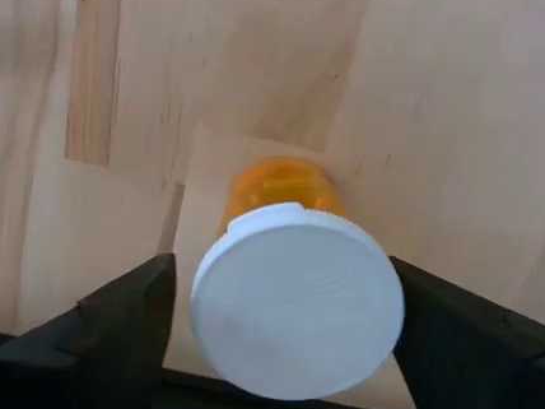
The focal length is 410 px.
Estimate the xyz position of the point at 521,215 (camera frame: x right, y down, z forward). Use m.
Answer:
(0.099, 0.005, 0.171)

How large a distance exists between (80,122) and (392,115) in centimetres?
11.4

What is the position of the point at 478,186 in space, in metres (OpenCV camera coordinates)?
(0.079, -0.007, 0.165)

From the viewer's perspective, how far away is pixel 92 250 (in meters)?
0.167

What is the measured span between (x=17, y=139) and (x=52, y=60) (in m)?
0.034

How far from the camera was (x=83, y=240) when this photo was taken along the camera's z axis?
16.5cm

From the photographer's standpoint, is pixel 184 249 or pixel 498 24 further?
pixel 184 249

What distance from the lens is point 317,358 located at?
0.318ft

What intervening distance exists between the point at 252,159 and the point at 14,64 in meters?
0.091

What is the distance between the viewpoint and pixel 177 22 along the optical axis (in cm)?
13.7

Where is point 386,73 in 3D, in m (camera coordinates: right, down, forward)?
(0.040, -0.046, 0.147)

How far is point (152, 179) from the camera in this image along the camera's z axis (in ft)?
0.515

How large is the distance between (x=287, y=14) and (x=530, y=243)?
134 mm

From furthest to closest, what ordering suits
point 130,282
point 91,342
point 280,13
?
point 280,13
point 130,282
point 91,342

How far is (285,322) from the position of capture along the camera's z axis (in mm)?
101

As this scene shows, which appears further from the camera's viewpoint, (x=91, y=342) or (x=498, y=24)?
(x=498, y=24)

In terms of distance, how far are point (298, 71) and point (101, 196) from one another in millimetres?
89

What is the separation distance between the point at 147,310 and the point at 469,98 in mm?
133

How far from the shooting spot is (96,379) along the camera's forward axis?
0.058 meters

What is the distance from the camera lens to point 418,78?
148 millimetres

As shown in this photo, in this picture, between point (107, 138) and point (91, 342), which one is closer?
point (91, 342)

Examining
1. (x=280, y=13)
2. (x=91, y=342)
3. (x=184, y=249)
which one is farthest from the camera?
(x=184, y=249)

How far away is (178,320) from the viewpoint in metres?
0.180
